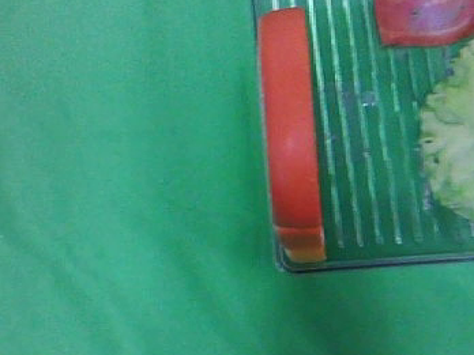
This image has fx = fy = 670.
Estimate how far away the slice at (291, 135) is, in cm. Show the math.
Real span: about 1.9 cm
Opposite edges: (265, 137), (313, 134)
Span in the image = sqrt((313 - 265)^2 + (137 - 134)^2) = 48 px
Depth = focal length * real span / span in the image = 670 * 1.9 / 48 = 26.5 cm
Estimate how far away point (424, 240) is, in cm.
37.8
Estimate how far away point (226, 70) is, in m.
0.41
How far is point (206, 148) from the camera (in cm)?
39.3
